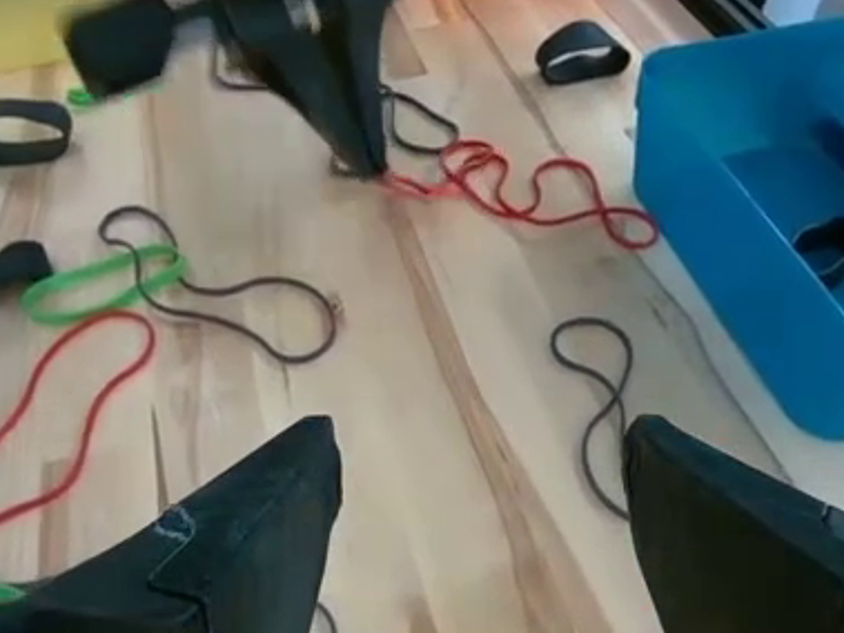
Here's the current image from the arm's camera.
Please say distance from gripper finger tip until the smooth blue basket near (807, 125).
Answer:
About 0.357m
